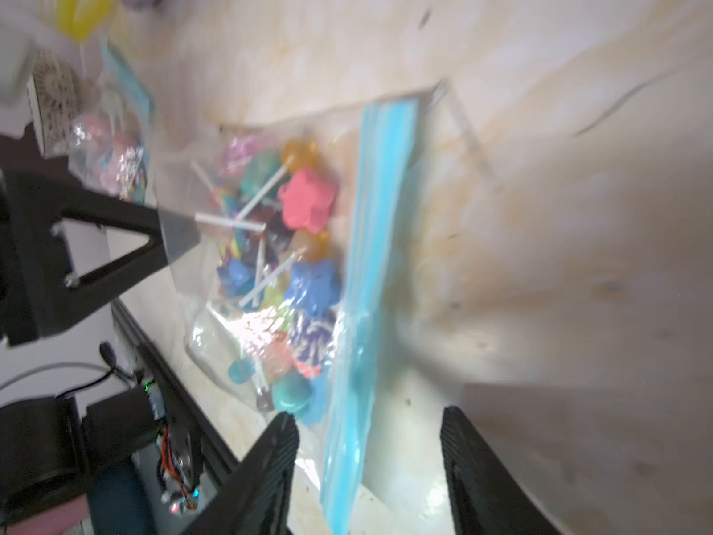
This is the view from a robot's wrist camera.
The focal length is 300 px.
depth of the spot at (x=20, y=137) relative to the spot at (x=226, y=39), how much more
Report lengths in millimeters. 293
I'd like the distance from the camera to the spot at (x=535, y=428). Report lengths in millimeters. 86
Taking depth into account, what's the distance between the spot at (x=226, y=39) and the spot at (x=269, y=63), in millimeters? 48
How far is it from the spot at (x=242, y=29) over to the spot at (x=446, y=239), in millimeters? 151
camera to the spot at (x=242, y=29) distance pls
Report lengths in millimeters. 155
